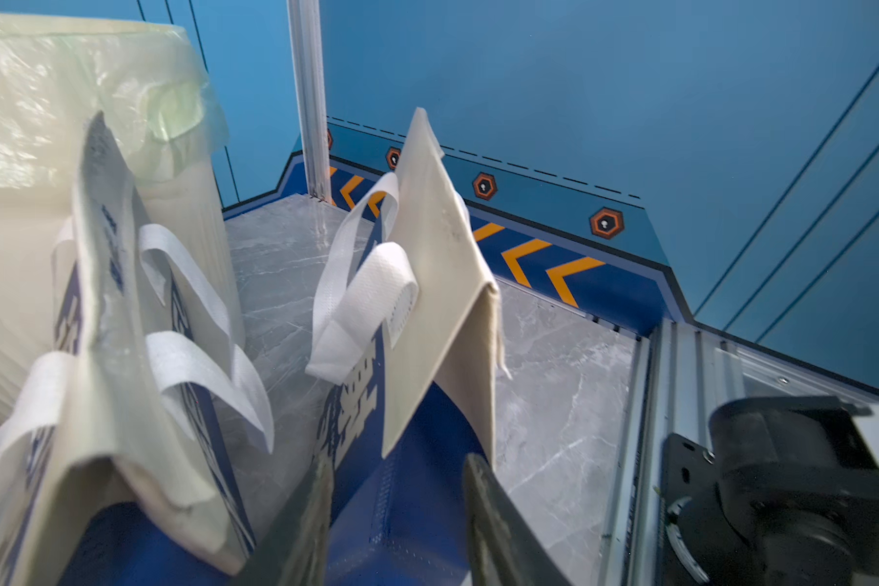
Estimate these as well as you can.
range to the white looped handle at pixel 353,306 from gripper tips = 8.1 centimetres
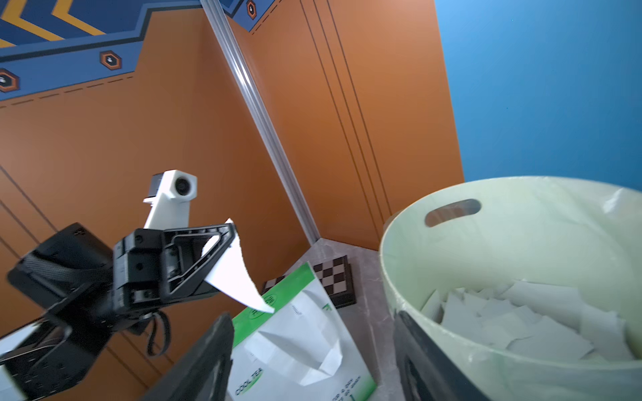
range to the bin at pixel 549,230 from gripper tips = 39.2 centimetres
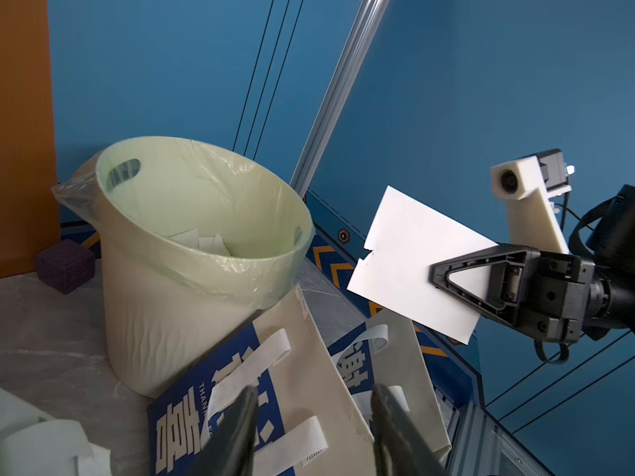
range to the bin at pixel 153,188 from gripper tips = 43.6 centimetres
